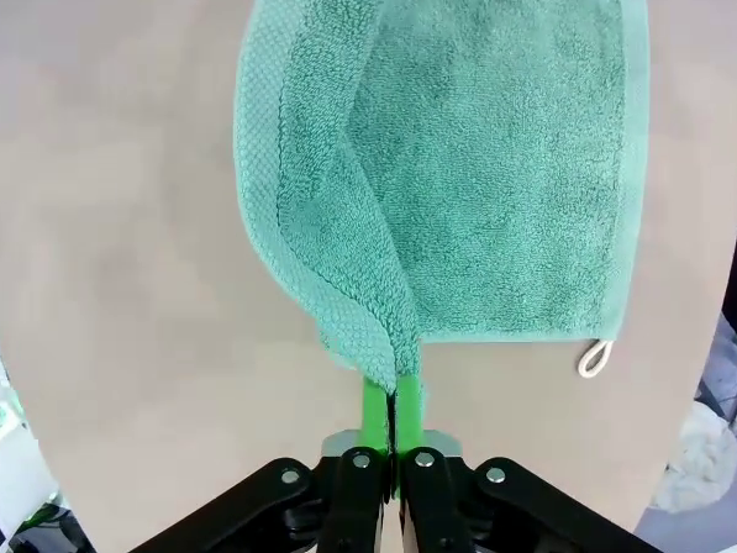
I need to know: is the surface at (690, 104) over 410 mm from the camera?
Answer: no
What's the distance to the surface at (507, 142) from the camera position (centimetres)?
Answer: 23.0 cm
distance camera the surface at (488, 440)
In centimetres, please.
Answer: 30.1 cm
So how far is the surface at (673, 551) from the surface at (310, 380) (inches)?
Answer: 100.4 in
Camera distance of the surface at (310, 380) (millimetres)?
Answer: 289 mm
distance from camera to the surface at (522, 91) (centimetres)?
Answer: 22.3 cm
